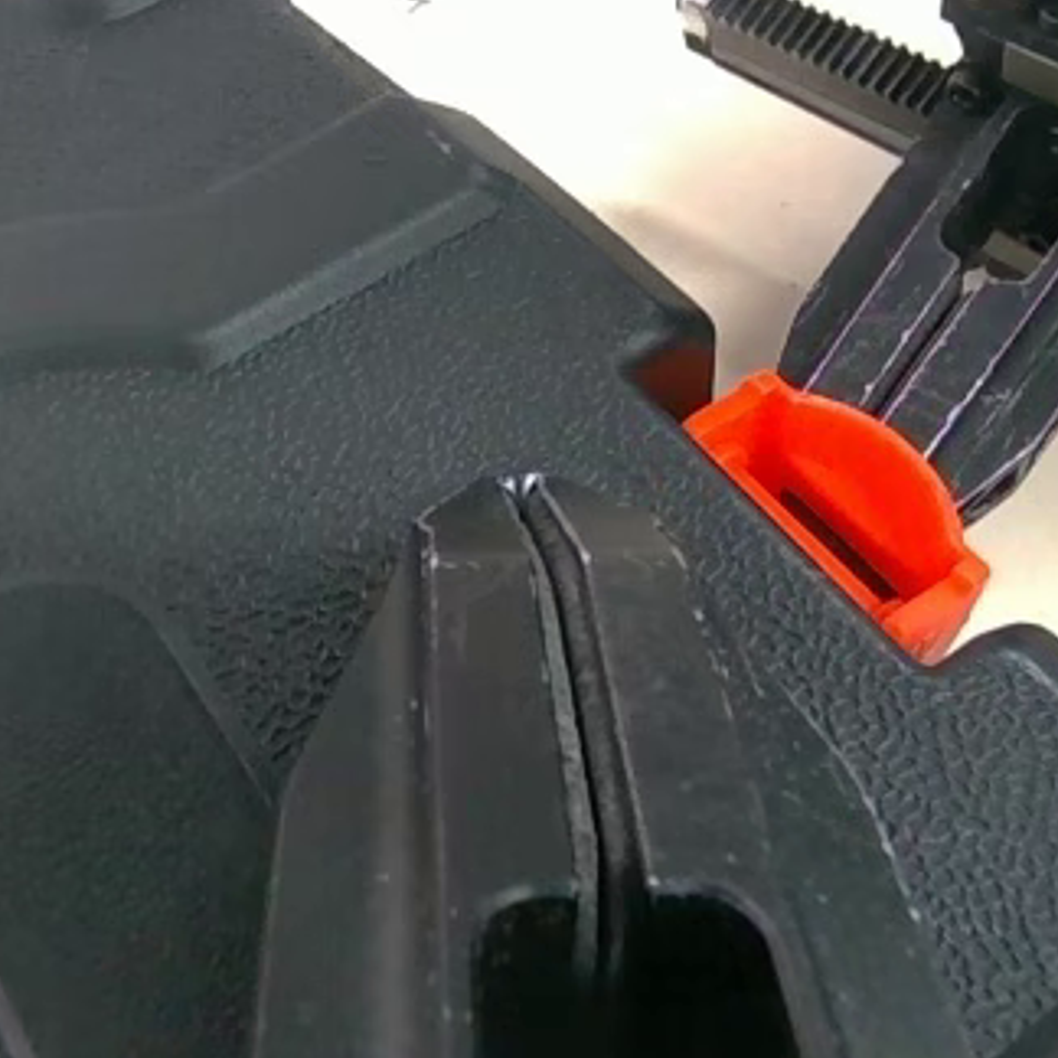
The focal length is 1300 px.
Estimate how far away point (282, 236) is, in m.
0.127
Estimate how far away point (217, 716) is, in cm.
9.9
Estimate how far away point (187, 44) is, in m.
0.147
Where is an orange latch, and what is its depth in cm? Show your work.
Pixel: (840, 514)
Edges: (743, 383), (971, 612)
Apparent span = sqrt((971 - 743)^2 + (612 - 383)^2) = 323 px
True span ≈ 2.7 cm
Depth = focal length * true span / apparent span = 1300 * 2.7 / 323 = 10.9 cm
